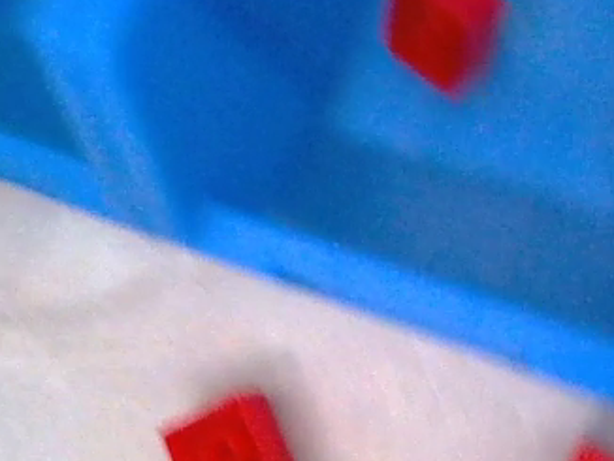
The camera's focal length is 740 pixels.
<question>Are the camera and the spot at pixel (132, 264) separated by more than 50 cm?
Options: No | Yes</question>
<answer>No</answer>
<question>Tell me how far it is between the spot at pixel (413, 168) and the spot at pixel (564, 2).
Options: 3.8 cm | 7.5 cm</question>
<answer>7.5 cm</answer>
<question>What distance is the spot at pixel (564, 2) from the camera at?
Options: 49.4 cm | 24.4 cm</question>
<answer>24.4 cm</answer>
<question>How long would a straight line from the spot at pixel (526, 128) to the spot at pixel (443, 63) be?
Options: 6.7 cm | 3.5 cm</question>
<answer>3.5 cm</answer>
<question>Tell me the distance from the camera to the spot at pixel (443, 63).
Options: 7.7 cm | 13.6 cm | 23.8 cm | 4.4 cm</question>
<answer>23.8 cm</answer>
<question>Estimate the distance from the camera to the spot at pixel (353, 418).
Options: 45.1 cm | 147.9 cm | 24.9 cm | 81.7 cm</question>
<answer>24.9 cm</answer>
